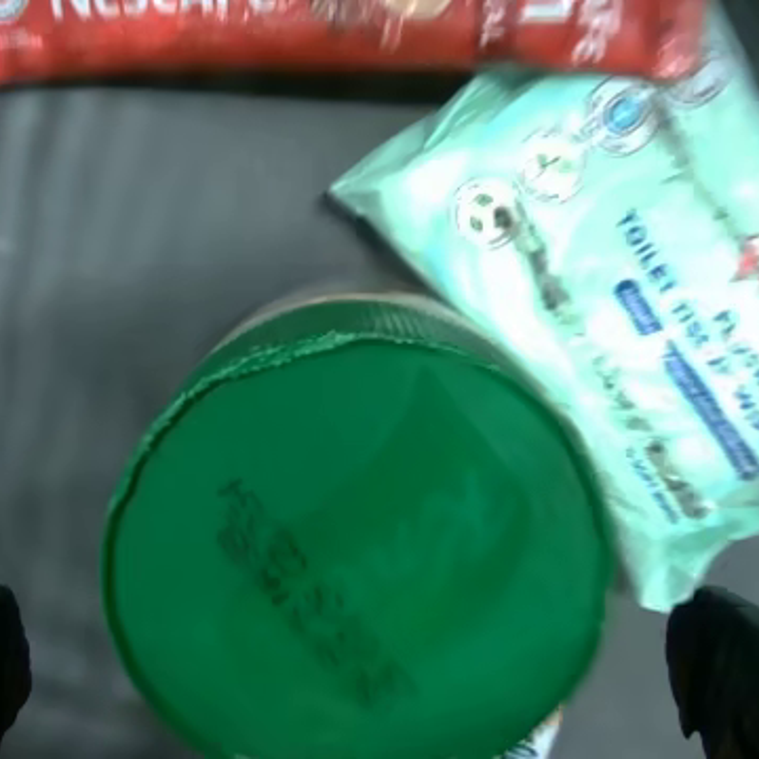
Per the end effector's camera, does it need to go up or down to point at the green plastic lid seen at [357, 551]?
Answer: up
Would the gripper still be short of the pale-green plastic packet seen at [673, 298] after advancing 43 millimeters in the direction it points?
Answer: yes
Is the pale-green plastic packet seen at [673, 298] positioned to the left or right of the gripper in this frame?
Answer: right
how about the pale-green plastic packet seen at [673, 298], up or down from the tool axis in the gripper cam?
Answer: up
